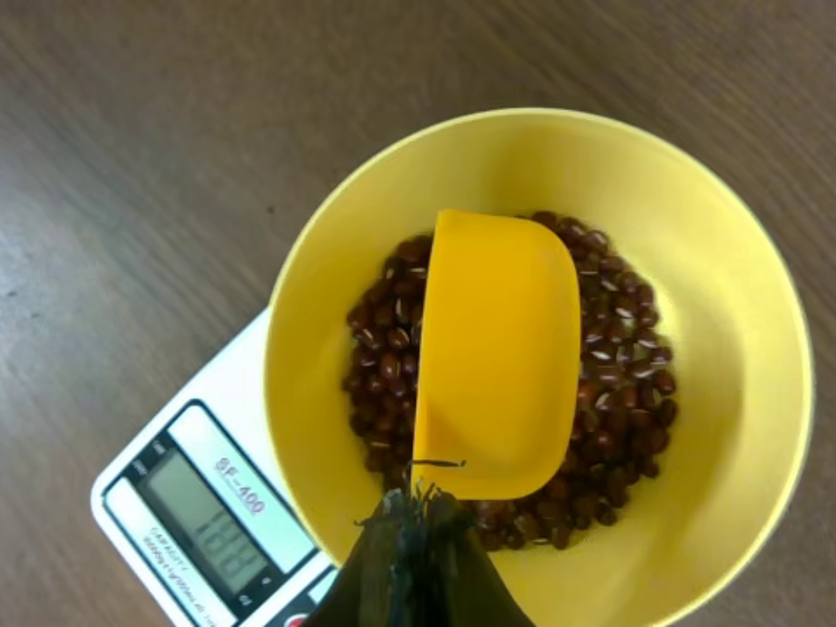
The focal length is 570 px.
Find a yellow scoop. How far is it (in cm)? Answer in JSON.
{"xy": [502, 310], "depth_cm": 11.2}
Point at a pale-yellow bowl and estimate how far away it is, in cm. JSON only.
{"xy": [509, 162], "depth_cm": 14.4}
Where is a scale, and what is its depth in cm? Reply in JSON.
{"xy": [195, 519], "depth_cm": 19.5}
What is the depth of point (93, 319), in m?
0.229
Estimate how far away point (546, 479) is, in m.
0.112
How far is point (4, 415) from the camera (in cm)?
22.8
